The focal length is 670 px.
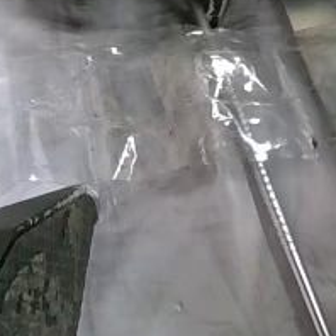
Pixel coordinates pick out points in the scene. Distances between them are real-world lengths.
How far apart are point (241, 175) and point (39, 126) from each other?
35 mm

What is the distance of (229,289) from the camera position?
3.82 inches

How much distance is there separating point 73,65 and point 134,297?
0.156 feet

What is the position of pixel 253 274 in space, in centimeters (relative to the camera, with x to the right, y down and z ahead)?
(1.3, 1.5, 9.8)

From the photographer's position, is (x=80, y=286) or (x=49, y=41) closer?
(x=80, y=286)

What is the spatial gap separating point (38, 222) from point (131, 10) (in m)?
0.064

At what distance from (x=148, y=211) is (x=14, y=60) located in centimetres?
4.0

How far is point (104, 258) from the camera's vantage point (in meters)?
0.100

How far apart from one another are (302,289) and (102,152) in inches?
1.57

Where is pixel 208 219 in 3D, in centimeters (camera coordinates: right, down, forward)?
(0.6, 0.8, 10.5)

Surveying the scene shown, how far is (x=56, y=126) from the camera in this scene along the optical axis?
11.5 cm

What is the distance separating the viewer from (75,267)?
91 millimetres

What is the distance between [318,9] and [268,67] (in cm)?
2.0

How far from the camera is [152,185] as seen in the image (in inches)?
4.29

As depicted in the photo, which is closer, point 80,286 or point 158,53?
point 80,286

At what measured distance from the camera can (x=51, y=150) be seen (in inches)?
4.43

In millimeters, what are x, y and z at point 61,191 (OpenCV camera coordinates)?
(-15, 3, 101)

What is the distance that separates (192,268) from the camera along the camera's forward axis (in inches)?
3.92

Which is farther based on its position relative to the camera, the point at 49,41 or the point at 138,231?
the point at 49,41

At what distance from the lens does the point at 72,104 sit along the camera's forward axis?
118 millimetres

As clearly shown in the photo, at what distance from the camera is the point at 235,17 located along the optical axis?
132 millimetres
